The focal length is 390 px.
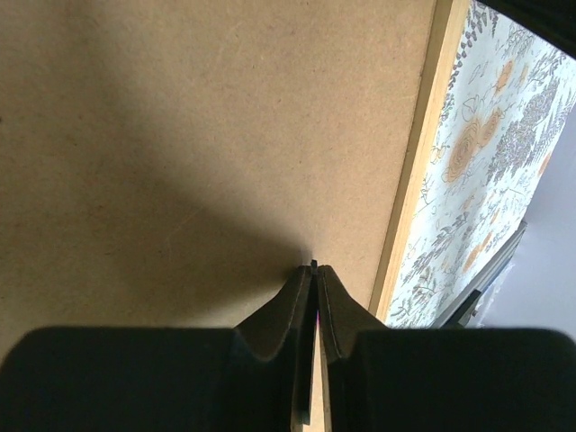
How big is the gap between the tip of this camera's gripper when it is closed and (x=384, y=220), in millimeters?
54

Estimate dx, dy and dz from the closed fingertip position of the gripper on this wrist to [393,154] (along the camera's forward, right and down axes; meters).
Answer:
(0.012, 0.035, -0.046)

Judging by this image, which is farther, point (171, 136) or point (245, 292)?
point (245, 292)

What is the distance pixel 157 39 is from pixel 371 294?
0.174 meters

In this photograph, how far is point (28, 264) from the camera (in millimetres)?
78

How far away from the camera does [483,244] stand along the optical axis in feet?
1.481

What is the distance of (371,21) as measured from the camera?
11.6 cm

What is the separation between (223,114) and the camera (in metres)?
0.094

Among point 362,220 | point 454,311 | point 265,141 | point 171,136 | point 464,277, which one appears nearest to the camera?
point 171,136

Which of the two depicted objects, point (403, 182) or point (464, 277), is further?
point (464, 277)

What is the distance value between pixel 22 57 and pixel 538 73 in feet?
1.179

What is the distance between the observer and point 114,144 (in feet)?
0.261

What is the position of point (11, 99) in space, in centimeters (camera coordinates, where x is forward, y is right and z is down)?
(6.5, -4.4, -1.9)

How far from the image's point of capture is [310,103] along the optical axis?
113 mm

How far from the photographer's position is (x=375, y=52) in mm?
124

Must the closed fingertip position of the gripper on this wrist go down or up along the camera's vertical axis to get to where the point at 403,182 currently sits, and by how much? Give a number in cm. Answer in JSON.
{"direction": "up", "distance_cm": 3.6}

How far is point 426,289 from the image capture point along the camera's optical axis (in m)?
0.342

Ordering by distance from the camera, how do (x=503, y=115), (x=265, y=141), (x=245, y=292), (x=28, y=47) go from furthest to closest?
1. (x=503, y=115)
2. (x=245, y=292)
3. (x=265, y=141)
4. (x=28, y=47)

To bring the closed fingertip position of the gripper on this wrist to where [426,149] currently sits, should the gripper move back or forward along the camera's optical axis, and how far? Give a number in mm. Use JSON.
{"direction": "forward", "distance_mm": 23}

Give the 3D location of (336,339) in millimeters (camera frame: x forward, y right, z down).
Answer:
(76, 10, 24)

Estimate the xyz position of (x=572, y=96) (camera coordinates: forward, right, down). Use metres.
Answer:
(0.462, 0.363, -0.153)

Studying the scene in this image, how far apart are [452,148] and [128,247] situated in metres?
0.206

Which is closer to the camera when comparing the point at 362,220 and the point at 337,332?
the point at 337,332

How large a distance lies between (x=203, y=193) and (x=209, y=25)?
39 millimetres

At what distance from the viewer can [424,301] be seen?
0.352 meters

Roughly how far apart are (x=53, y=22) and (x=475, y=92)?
0.222 meters
